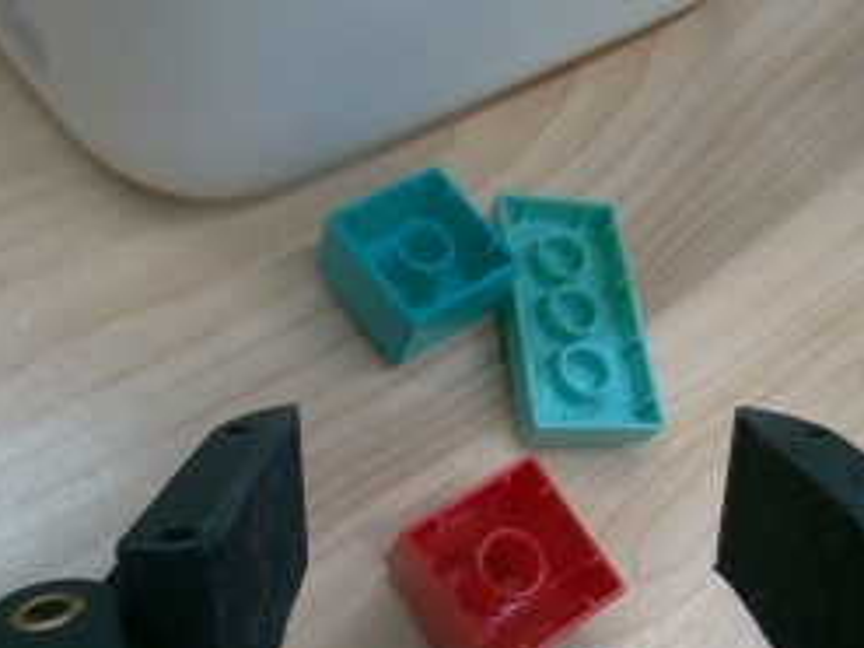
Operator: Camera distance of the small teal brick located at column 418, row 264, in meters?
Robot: 0.17
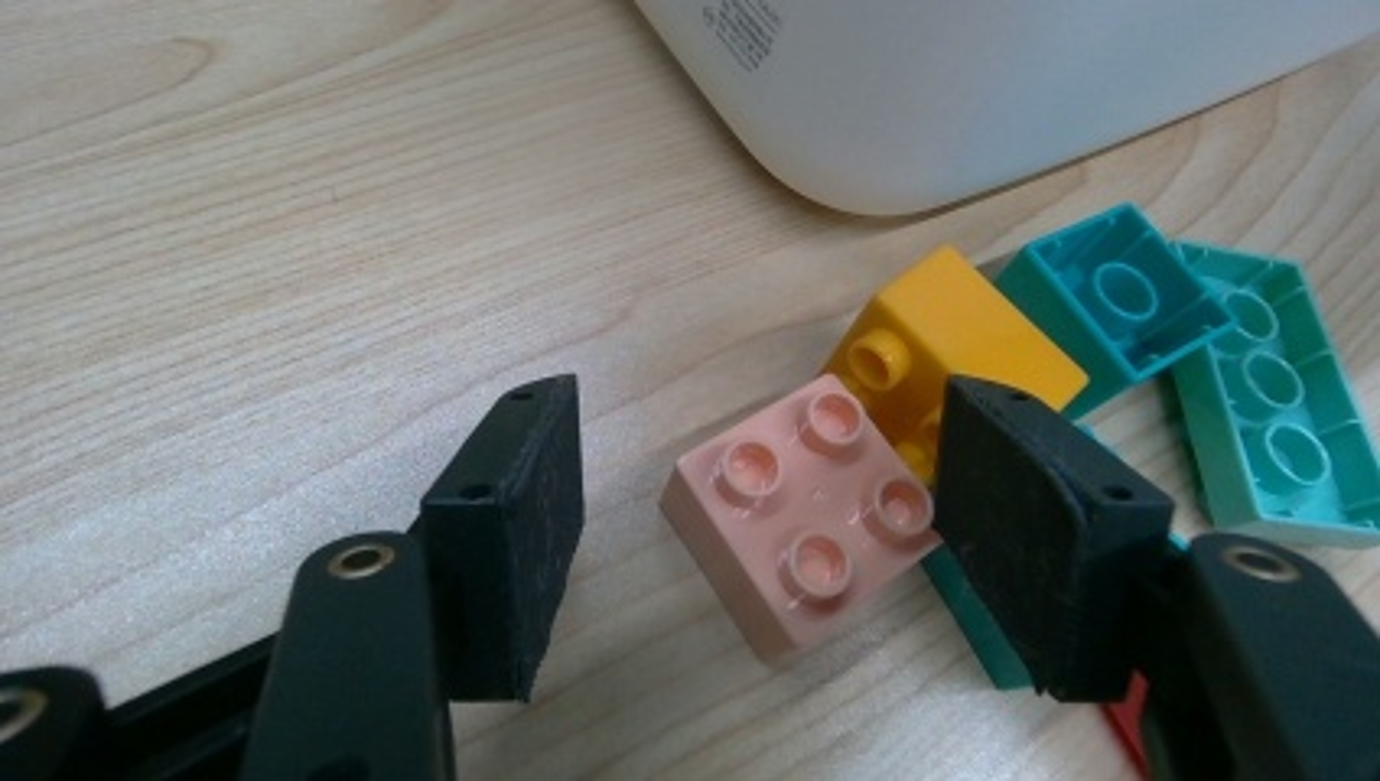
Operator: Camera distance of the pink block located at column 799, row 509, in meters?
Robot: 0.10
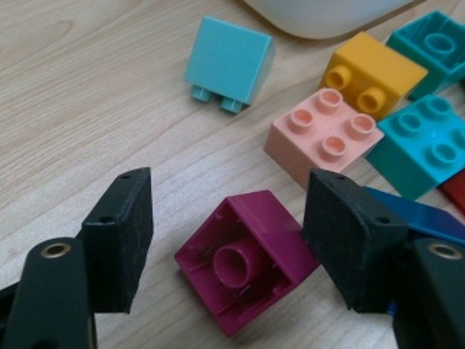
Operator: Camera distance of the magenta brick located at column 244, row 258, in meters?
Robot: 0.08
